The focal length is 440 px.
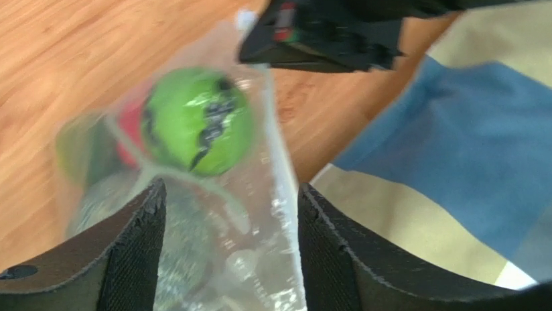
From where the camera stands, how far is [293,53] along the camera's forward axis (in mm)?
239

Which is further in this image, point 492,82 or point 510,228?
point 492,82

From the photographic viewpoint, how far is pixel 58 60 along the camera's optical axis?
44.8cm

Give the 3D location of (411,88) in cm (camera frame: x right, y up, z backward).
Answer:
(13.5, 6.8, -45.0)

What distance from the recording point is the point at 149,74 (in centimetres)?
46.5

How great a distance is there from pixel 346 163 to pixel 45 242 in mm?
300

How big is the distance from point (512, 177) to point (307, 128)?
20.8 cm

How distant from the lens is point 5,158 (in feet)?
1.358

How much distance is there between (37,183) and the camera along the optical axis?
1.362ft

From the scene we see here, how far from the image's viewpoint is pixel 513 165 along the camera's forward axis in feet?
1.148

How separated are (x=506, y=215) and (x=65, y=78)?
42.8cm

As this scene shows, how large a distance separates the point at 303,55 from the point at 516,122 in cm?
22.2

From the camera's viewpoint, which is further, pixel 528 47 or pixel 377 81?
pixel 377 81

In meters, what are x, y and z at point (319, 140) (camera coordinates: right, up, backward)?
(0.046, 0.017, -0.488)

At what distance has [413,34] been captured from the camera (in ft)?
1.787

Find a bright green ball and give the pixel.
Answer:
(194,121)

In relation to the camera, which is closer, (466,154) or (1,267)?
(466,154)

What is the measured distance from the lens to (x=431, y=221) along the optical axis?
332mm
